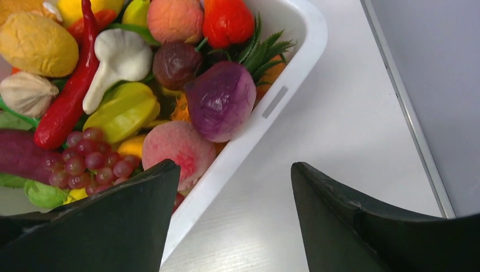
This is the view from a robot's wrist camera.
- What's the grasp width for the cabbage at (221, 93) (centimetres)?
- 6.4 centimetres
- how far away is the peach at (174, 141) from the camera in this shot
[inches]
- 8.7 inches
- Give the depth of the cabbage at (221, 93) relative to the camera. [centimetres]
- 20.0 centimetres
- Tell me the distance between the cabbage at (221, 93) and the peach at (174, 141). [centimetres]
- 6.2 centimetres
